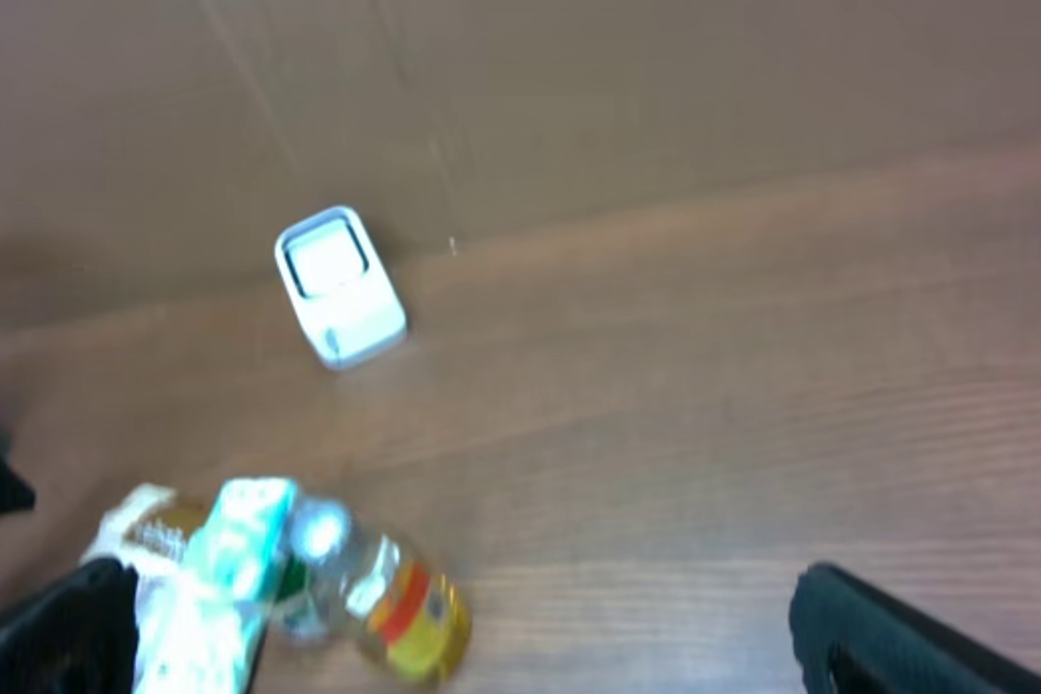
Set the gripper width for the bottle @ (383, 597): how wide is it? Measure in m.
0.051 m.
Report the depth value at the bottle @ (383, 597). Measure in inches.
12.7 in.
